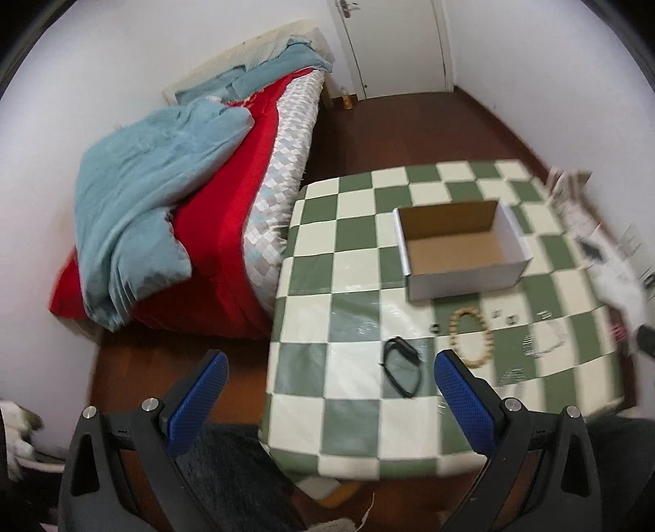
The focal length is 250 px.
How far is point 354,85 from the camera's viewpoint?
1.734m

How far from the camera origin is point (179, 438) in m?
0.059

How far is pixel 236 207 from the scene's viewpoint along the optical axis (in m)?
0.505

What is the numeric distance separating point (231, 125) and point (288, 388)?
2.653 feet

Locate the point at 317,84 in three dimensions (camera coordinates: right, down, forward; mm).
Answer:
(-72, -1137, 1164)

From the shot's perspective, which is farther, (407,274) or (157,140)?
(157,140)

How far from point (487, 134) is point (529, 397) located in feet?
5.393

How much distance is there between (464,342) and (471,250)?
152 millimetres

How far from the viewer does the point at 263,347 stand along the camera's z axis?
2.809 feet

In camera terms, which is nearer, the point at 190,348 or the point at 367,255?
the point at 367,255

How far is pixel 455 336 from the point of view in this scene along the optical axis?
11.59 inches

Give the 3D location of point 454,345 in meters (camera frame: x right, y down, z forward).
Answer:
(0.163, 0.089, 0.292)

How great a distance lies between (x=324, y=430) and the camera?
0.280m

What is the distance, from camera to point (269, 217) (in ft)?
1.719

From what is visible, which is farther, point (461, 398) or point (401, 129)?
point (401, 129)

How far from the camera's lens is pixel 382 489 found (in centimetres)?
50.8

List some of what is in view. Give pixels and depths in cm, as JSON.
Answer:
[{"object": "bed", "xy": [197, 197], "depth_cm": 58.0}, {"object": "blue blanket", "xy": [139, 197], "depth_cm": 47.9}]

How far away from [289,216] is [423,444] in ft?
1.707
